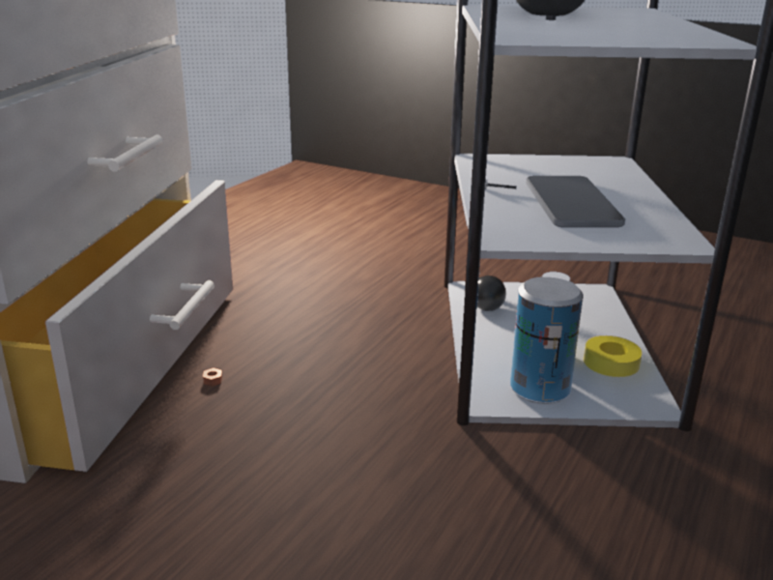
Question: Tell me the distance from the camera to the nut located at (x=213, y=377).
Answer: 0.871 m

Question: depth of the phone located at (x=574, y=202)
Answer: 0.836 m

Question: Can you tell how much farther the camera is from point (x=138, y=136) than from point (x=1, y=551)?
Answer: 0.215 m

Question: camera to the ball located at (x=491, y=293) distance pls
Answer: 1.001 m

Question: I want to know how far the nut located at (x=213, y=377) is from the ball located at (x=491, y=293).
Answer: 0.363 m

